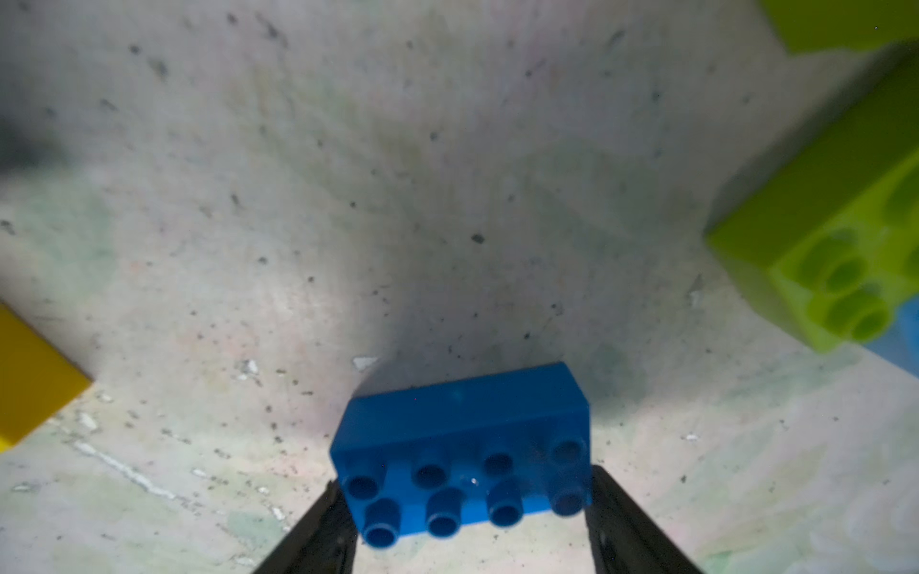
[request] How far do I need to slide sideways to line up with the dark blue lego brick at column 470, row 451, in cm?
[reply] 0.1 cm to the right.
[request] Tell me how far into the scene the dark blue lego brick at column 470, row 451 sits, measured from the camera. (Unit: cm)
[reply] 8.0 cm.
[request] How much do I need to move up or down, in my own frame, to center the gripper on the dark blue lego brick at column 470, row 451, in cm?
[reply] 2.1 cm up.
